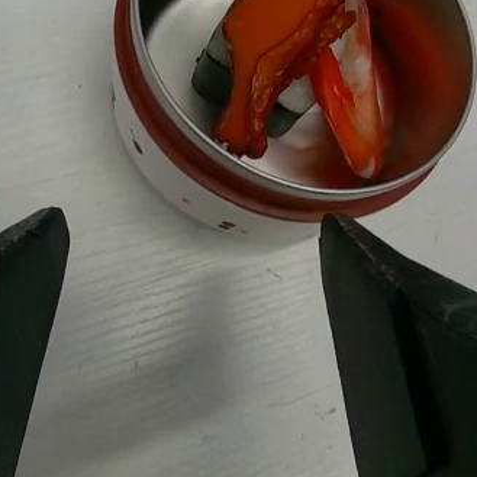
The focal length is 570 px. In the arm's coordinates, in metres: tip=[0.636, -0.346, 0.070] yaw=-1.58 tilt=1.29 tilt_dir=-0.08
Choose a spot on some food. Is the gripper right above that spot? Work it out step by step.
Food: pixel (287, 16)
Spot straight below the gripper: (159, 262)
Offset right in the image ≈ 0.024 m
Offset up in the image ≈ 0.061 m
Image right, in the arm's axes = (cos(yaw), sin(yaw)) = (cos(-1.58), sin(-1.58)) = (-0.009, -1.000)
Image up, in the arm's axes = (-sin(yaw), cos(yaw)) = (1.000, -0.009)
Move = offset right * image right + offset up * image up = 0.024 * (-0.009, -1.000) + 0.061 * (1.000, -0.009) = (0.061, -0.025) m
Goal = tip + move = (0.636, -0.346) + (0.061, -0.025) = (0.697, -0.371) m
Distance to move = sqrt(0.061^2 + (-0.025)^2) = 0.066 m
Lined up (within 0.02 m)? 0.066 >= 0.02, so no
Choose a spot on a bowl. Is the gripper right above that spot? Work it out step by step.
Bowl: pixel (171, 3)
Spot straight below the gripper: (159, 262)
Offset right in the image ≈ -0.002 m
Offset up in the image ≈ 0.096 m
Image right, in the arm's axes = (cos(yaw), sin(yaw)) = (cos(-1.58), sin(-1.58)) = (-0.009, -1.000)
Image up, in the arm's axes = (-sin(yaw), cos(yaw)) = (1.000, -0.009)
Move = offset right * image right + offset up * image up = -0.002 * (-0.009, -1.000) + 0.096 * (1.000, -0.009) = (0.096, 0.001) m
Goal = tip + move = (0.636, -0.346) + (0.096, 0.001) = (0.732, -0.345) m
Distance to move = sqrt(0.096^2 + 0.001^2) = 0.096 m
Lined up (within 0.02 m)? 0.096 >= 0.02, so no
